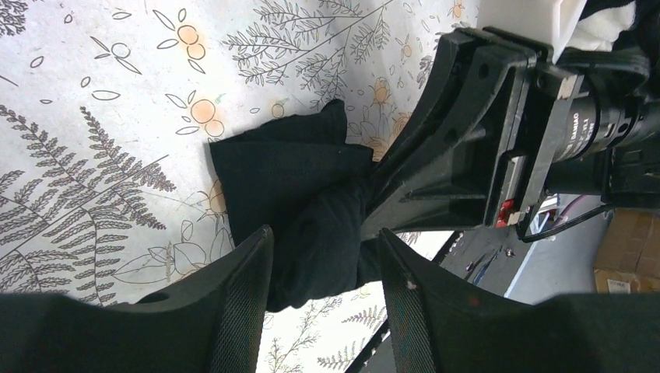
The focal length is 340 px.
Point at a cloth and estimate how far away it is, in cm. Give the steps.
Pixel: (292, 171)
Opposite edges: (278, 119), (336, 293)
Size in pixels = √((336 − 278)² + (293 − 119)²) = 183 px
Real size ≈ 10.3 cm
Distance = focal length × real size ÷ size in pixels = 340 × 10.3 ÷ 183 = 19.1 cm
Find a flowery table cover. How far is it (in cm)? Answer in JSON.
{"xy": [138, 79], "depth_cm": 14.8}
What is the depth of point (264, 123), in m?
0.188
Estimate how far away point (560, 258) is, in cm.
50.5
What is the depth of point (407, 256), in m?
0.108
